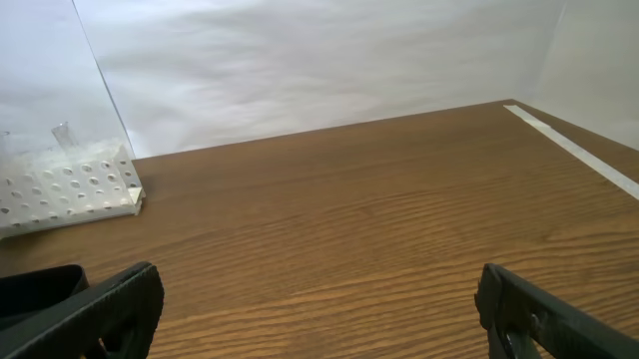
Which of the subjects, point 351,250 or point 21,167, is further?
point 21,167

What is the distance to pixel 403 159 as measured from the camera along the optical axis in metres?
0.524

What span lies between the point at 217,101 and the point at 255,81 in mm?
77

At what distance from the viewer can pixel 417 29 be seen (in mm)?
589

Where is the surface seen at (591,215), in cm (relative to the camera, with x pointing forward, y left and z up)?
(37.3, -31.5, -3.8)

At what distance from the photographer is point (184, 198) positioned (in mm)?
476

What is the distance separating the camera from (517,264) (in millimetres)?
322

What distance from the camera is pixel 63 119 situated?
0.547 meters

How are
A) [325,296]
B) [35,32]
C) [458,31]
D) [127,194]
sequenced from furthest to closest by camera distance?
[458,31]
[35,32]
[127,194]
[325,296]

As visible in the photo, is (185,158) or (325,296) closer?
(325,296)

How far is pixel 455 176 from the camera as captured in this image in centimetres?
46.9

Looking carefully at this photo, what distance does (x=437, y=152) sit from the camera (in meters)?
0.534

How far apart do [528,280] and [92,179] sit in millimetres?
513

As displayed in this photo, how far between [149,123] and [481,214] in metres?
0.552

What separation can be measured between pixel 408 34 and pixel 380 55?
6.1 centimetres

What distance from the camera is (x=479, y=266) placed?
0.323 metres

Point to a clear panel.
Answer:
(95,90)

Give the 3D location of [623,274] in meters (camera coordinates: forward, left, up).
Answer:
(0.301, -0.283, -0.086)
